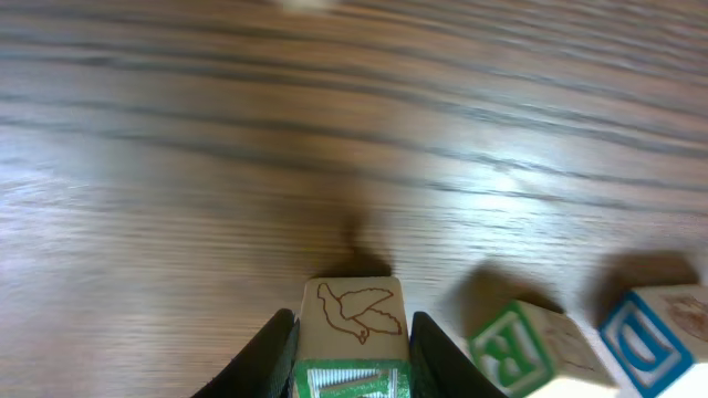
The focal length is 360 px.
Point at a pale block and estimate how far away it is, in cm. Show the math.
Pixel: (352, 365)
Edges: (299, 337), (407, 337)
Apparent size = 407 - 299 = 108 px
Physical size ≈ 2.6 cm
Depth = focal length × physical size / apparent size = 360 × 2.6 / 108 = 8.7 cm
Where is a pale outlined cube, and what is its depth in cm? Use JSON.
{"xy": [534, 357], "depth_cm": 11.2}
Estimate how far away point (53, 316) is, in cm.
11.5
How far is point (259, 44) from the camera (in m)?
0.074
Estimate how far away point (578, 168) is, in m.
0.100
